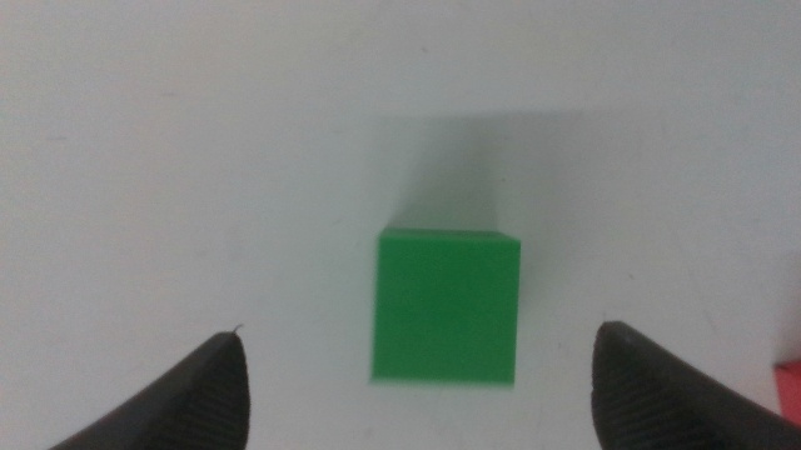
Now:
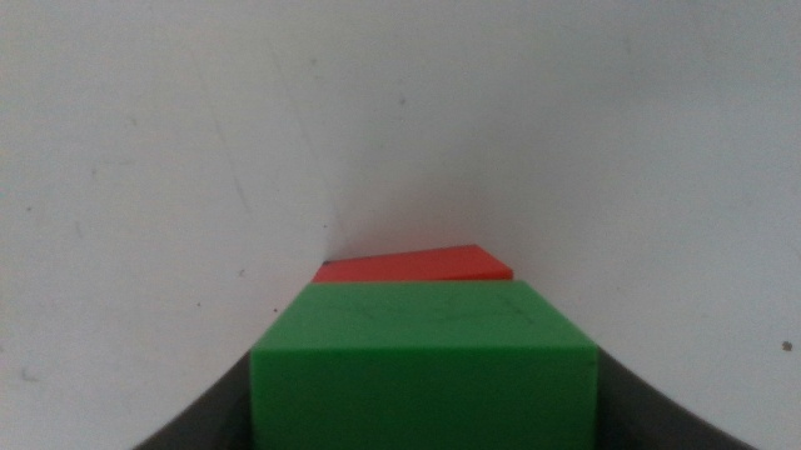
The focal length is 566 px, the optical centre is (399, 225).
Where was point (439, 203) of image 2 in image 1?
out of view
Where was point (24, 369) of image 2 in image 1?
out of view
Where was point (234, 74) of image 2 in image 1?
[689, 234]
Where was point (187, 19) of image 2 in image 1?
[654, 200]
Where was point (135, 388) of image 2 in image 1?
out of view
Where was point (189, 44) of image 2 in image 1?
[657, 217]
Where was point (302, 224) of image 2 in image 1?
[742, 336]
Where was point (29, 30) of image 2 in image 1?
[546, 219]
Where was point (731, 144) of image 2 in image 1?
out of view
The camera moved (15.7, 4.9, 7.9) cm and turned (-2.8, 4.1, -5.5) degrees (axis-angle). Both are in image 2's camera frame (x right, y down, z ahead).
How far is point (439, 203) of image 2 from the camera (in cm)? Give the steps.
Same point in image 1: out of view, so can't triangulate
Depth by eye ≈ 18.5 cm
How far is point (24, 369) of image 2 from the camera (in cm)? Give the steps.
Same point in image 1: out of view, so can't triangulate
Depth by eye ≈ 18.0 cm
